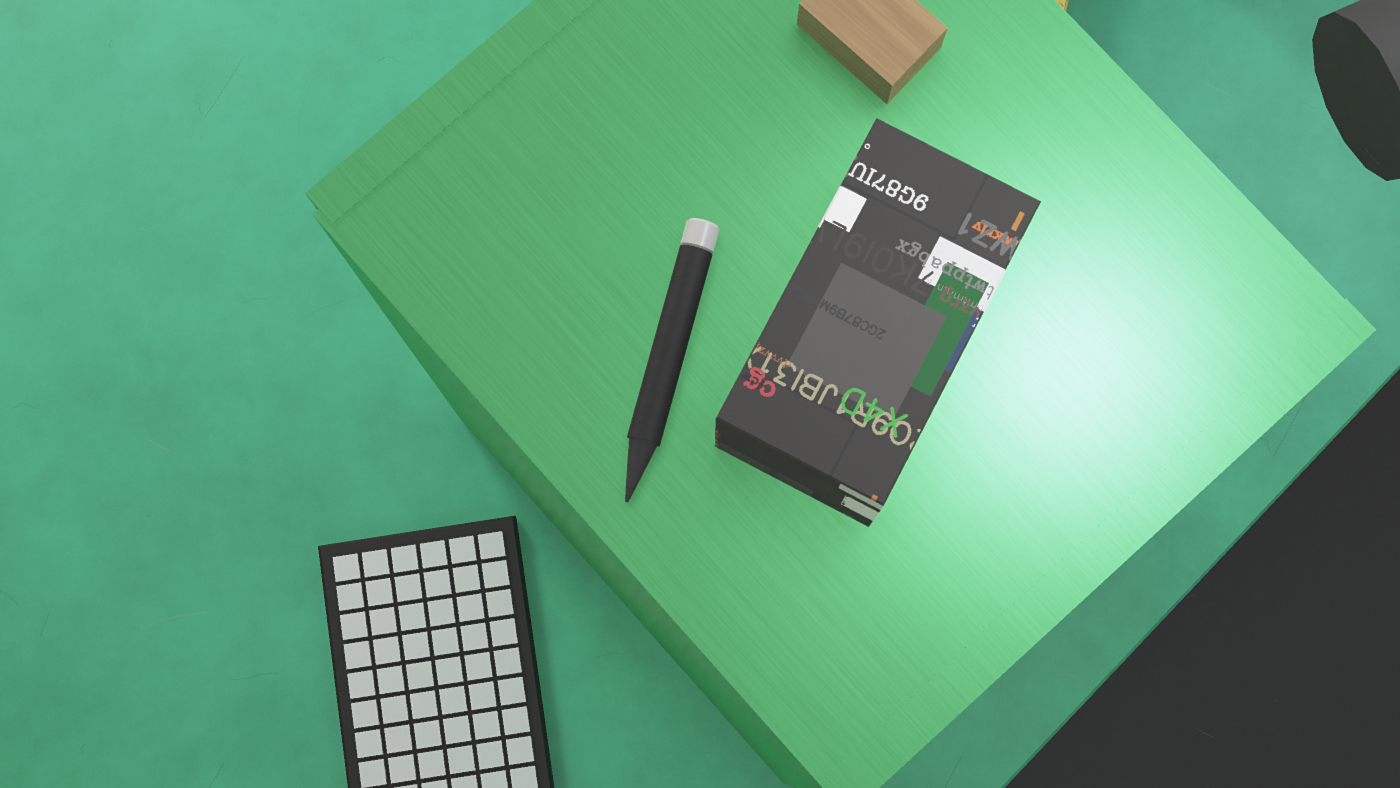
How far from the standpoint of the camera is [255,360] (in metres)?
1.418

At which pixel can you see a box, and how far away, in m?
(873, 322), 0.793 m

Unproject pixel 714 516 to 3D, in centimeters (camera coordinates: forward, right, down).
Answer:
(85.5, 0.6, 4.9)

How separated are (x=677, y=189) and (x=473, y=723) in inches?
23.02

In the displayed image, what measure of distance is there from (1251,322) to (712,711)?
0.602m

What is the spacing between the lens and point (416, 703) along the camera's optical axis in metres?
1.363

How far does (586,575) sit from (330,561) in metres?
0.167

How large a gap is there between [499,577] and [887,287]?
0.635 metres

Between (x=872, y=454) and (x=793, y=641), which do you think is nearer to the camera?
(x=872, y=454)

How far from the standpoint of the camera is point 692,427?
86.1 centimetres

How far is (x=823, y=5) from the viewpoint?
865mm

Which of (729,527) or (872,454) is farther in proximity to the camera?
(729,527)

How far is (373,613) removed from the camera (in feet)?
4.502

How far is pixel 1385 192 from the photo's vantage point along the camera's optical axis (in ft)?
4.710

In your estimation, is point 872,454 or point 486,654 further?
point 486,654

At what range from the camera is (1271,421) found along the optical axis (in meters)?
0.860

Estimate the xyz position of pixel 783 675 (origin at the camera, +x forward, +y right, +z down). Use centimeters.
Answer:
(84.4, 3.3, 11.2)

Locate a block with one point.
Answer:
(875, 38)

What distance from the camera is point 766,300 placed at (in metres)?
0.870
